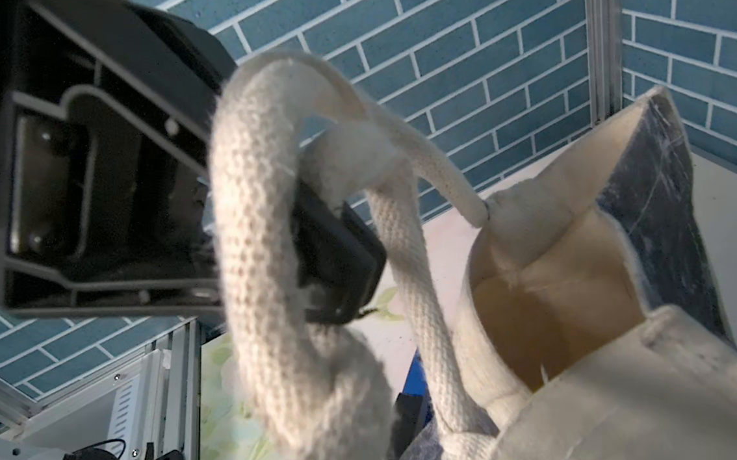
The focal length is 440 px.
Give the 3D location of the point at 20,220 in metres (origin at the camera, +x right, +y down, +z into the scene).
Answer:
(-0.060, -0.001, 0.075)

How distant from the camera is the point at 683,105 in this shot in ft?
1.945

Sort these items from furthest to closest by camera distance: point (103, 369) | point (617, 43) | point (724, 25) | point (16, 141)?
point (103, 369), point (617, 43), point (724, 25), point (16, 141)

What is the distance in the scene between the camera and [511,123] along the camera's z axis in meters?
0.693

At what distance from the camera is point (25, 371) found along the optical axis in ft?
2.154

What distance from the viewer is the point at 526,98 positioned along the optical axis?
2.231 feet

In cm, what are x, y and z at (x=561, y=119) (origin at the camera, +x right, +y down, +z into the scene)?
(31.4, -16.6, 71.9)

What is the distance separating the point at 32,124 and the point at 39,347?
74.1 cm

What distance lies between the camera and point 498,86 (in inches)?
25.71

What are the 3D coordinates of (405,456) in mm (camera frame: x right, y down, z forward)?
(25, 142, 292)

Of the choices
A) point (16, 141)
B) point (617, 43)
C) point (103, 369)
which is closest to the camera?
point (16, 141)

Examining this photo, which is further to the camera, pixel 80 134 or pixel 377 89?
pixel 377 89

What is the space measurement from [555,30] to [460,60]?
0.150 m

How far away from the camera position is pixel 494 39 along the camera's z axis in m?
0.615

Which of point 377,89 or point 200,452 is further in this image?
point 377,89

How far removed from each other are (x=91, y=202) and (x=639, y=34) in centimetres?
72.1

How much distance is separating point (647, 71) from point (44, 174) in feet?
2.427

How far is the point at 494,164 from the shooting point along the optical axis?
72.4 centimetres

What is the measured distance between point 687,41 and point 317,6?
1.481ft

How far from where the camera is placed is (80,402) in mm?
658

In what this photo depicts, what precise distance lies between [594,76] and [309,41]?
446mm

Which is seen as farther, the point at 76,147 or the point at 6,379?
the point at 6,379

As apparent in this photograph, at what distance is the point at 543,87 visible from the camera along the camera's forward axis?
0.679m
